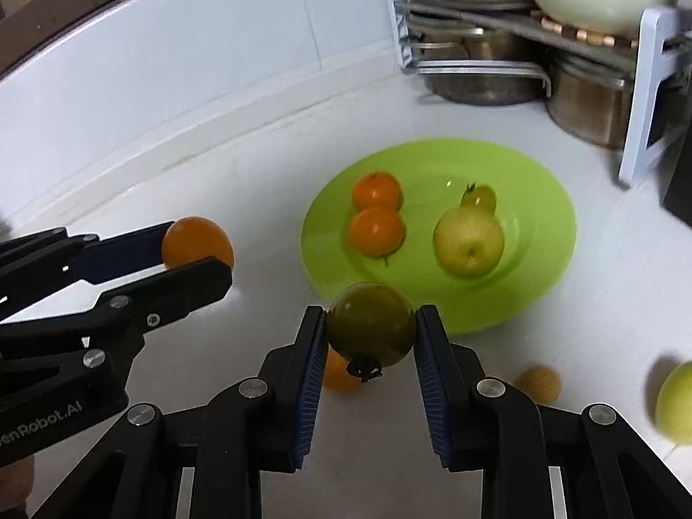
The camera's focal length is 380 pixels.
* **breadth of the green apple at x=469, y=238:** 5 centimeters
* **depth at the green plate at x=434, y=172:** 36 centimeters
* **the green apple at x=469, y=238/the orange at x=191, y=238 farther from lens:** The green apple
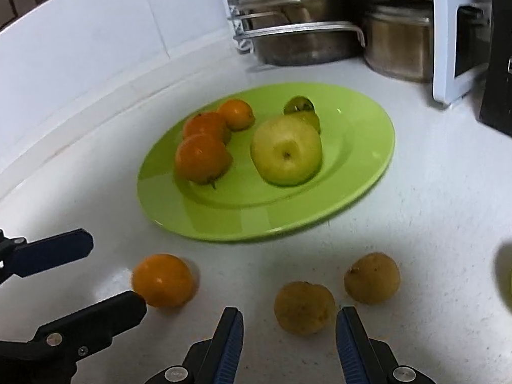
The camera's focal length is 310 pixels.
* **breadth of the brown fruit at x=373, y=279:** 3 centimeters
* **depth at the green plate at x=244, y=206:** 22 centimeters
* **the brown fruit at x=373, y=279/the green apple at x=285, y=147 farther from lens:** The green apple
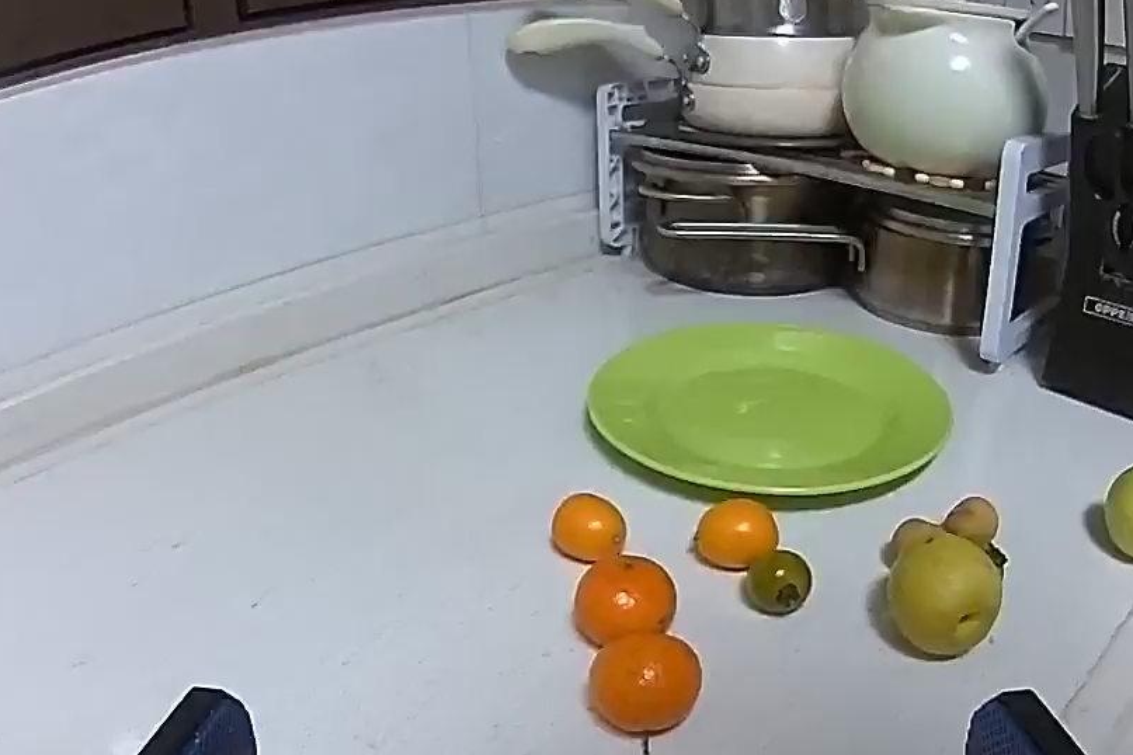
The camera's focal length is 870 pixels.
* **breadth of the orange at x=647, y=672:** 4 centimeters
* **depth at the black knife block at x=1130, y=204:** 46 centimeters
